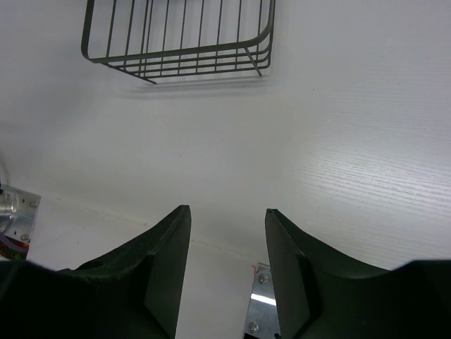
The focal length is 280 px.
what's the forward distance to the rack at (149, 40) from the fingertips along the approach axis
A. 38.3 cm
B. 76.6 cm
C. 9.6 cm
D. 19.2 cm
A
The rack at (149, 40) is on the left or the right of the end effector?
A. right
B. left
B
